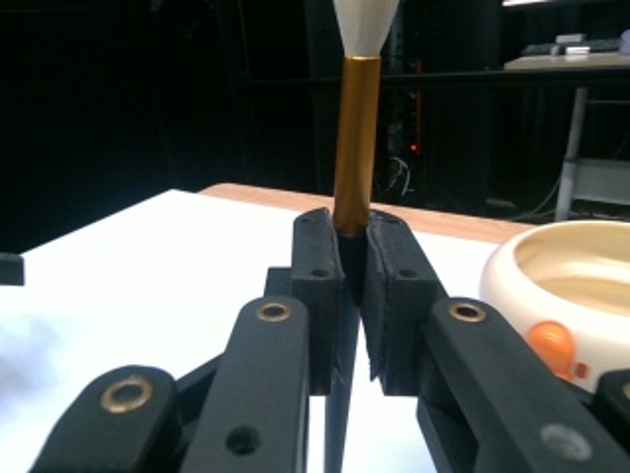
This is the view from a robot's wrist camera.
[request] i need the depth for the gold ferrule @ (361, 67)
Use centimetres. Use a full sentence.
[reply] The gold ferrule @ (361, 67) lies at roughly 8.8 centimetres from the camera.
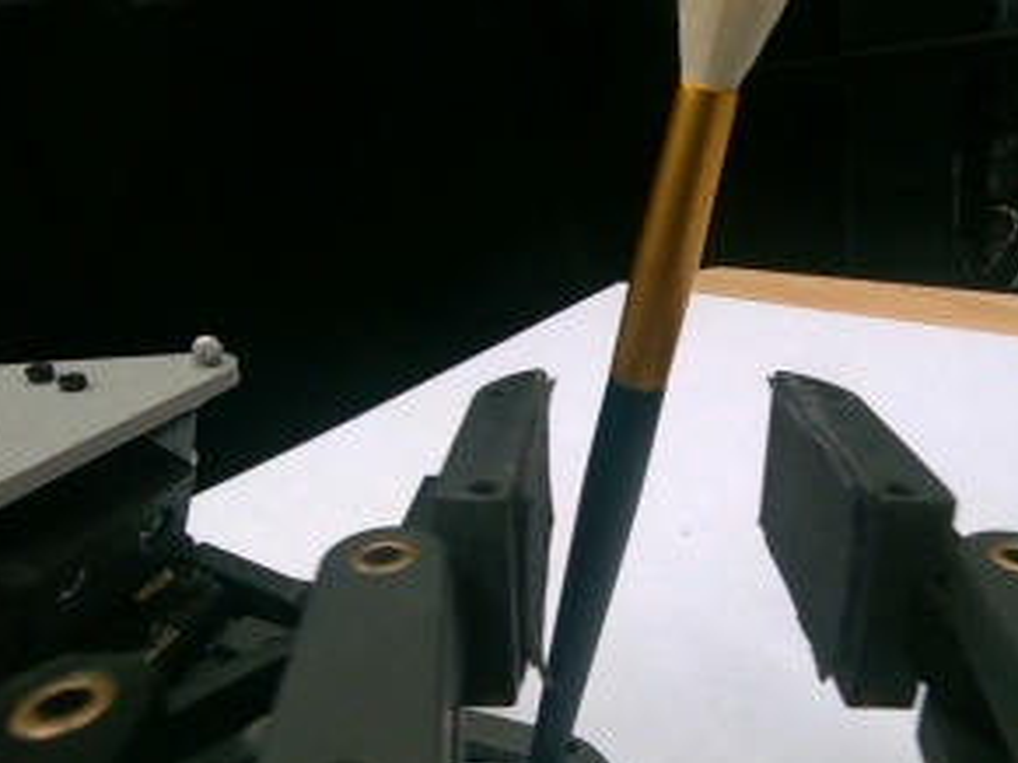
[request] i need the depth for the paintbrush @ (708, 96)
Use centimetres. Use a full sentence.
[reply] The paintbrush @ (708, 96) lies at roughly 8.0 centimetres from the camera.
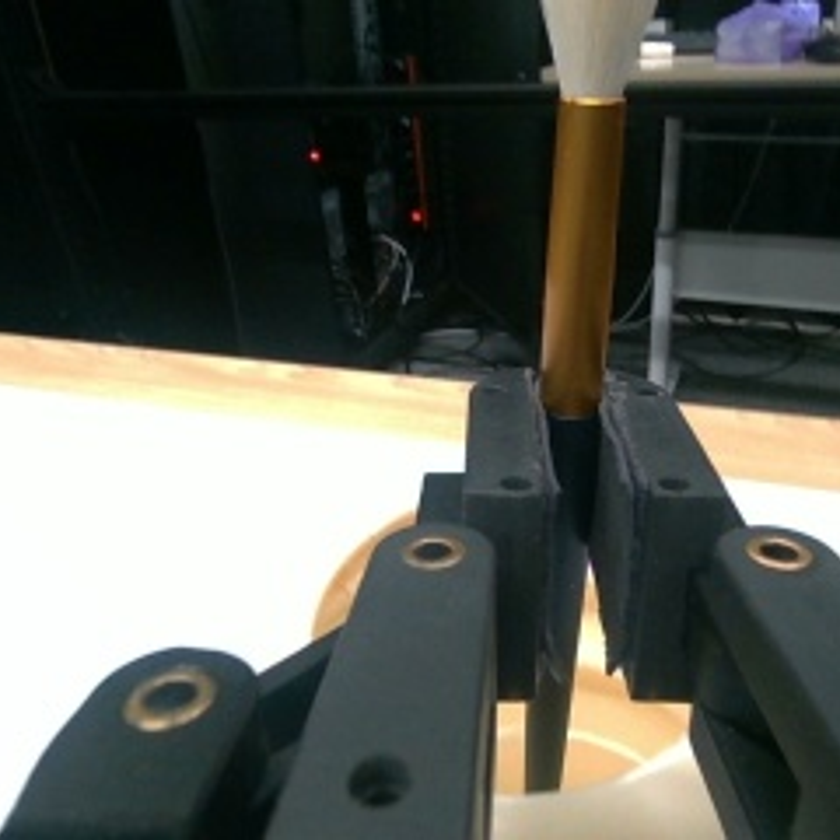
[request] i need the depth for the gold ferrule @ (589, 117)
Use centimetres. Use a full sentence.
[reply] The gold ferrule @ (589, 117) lies at roughly 8.9 centimetres from the camera.
